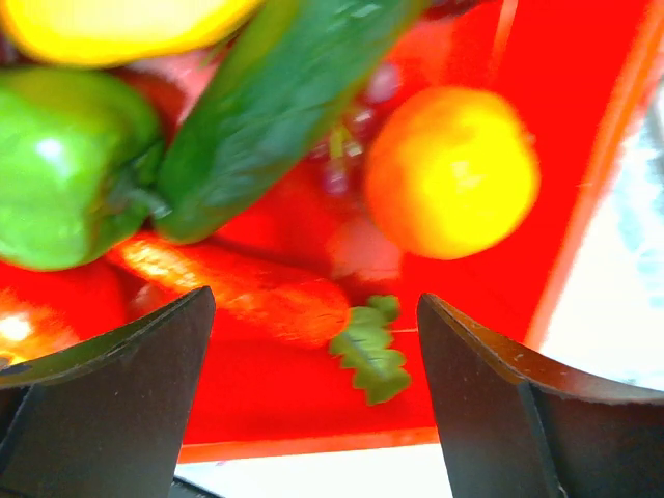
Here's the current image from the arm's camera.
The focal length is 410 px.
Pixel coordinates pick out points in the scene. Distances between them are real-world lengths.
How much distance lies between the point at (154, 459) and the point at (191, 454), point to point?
Around 0.093 m.
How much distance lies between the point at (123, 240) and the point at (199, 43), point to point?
Around 0.096 m.
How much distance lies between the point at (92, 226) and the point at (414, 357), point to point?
Around 0.183 m.
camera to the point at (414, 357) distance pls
0.244 m, roughly.
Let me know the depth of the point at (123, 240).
I'd say 0.181 m.
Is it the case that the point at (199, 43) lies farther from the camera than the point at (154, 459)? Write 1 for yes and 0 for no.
1
